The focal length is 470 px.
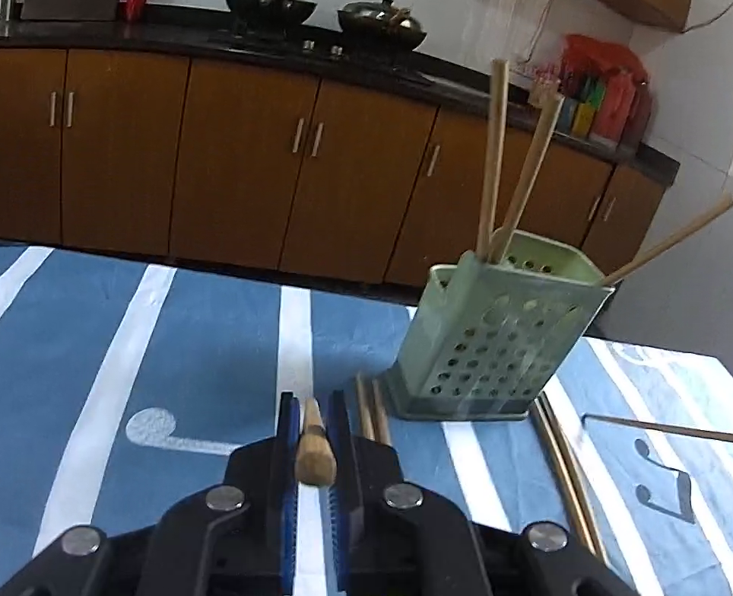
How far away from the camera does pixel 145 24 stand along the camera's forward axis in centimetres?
129.1

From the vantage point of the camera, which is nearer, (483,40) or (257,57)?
(257,57)

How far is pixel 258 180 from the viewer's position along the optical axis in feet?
4.39

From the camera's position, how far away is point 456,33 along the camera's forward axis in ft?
5.57

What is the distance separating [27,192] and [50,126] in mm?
242

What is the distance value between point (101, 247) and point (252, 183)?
54.9 cm

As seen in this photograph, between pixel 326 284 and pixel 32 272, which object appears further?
pixel 326 284

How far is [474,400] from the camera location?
351 mm

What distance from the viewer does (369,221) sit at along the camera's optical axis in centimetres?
150.5

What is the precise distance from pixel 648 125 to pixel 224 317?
2.15 metres

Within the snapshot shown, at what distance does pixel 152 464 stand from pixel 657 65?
2384 millimetres

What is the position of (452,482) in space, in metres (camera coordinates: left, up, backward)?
(-0.062, -0.126, -0.303)

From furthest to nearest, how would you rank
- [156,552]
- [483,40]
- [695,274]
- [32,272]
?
[483,40], [695,274], [32,272], [156,552]

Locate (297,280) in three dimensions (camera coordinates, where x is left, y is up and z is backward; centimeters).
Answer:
(23.6, 6.0, -159.6)

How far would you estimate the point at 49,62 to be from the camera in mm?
967

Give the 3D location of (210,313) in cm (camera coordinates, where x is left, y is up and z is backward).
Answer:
(13.0, -1.4, -37.5)

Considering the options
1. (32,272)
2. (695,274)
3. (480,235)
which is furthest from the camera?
(695,274)

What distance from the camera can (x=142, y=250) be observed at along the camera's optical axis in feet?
4.54

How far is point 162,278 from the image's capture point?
392mm

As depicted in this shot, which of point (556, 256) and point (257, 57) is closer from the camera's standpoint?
point (556, 256)

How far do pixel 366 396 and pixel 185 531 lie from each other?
0.29m

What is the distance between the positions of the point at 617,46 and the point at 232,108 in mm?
1764

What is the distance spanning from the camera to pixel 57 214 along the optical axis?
123.2 cm
